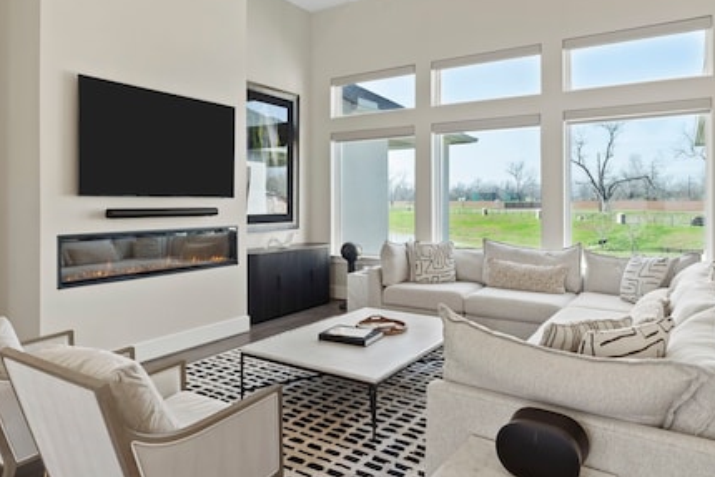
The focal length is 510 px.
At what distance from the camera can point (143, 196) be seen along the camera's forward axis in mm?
4066

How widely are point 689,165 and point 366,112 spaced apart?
351 cm

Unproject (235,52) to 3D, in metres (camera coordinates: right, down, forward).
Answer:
(-1.20, -1.83, 4.86)

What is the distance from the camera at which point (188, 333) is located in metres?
4.49

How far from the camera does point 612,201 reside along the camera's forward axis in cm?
521

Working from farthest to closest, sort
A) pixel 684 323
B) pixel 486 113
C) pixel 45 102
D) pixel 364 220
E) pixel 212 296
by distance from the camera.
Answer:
pixel 364 220 → pixel 486 113 → pixel 212 296 → pixel 45 102 → pixel 684 323

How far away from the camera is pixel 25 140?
347cm

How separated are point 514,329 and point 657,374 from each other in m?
3.19

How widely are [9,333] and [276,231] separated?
4.23 meters

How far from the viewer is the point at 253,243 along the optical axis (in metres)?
6.02

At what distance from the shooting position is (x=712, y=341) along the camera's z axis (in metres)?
1.78

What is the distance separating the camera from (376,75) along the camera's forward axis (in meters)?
6.33

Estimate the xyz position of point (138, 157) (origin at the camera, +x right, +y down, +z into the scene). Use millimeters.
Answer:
(-1769, -662, 3993)

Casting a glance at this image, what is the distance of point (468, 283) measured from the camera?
210 inches

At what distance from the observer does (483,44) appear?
5612 mm

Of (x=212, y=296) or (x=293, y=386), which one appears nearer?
(x=293, y=386)

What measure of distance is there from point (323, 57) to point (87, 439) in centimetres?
596

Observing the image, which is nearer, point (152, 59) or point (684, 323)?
point (684, 323)

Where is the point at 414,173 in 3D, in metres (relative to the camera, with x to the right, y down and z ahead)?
(0.69, -0.80, 6.17)

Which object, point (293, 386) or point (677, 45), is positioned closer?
point (293, 386)

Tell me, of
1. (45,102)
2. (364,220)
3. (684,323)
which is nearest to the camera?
(684,323)

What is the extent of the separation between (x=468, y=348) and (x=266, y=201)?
4.72 m

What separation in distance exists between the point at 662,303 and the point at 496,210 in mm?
2852
